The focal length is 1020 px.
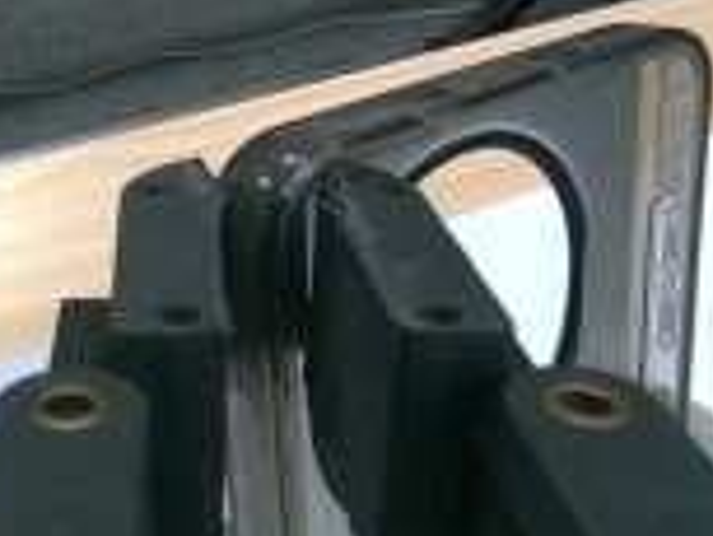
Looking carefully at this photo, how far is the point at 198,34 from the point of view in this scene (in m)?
1.493

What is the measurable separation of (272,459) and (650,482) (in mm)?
43

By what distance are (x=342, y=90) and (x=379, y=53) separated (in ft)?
3.744

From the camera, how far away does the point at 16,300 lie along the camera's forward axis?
30.9cm

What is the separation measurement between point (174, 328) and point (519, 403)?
0.026 m

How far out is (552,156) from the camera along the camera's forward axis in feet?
0.437

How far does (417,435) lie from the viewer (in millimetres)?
80

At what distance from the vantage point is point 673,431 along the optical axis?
0.074 meters

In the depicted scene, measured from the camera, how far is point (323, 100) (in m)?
0.397

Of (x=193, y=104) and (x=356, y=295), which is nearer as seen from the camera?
(x=356, y=295)

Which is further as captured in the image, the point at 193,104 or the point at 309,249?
the point at 193,104

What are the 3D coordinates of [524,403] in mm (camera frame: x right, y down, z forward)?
(11, 9, 75)

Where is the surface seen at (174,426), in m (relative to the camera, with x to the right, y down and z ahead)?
(-0.014, 0.012, 0.079)

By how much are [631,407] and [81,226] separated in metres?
0.283

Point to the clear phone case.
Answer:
(524, 226)

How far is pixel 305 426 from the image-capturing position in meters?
0.100

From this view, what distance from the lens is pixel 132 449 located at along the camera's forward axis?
0.067m
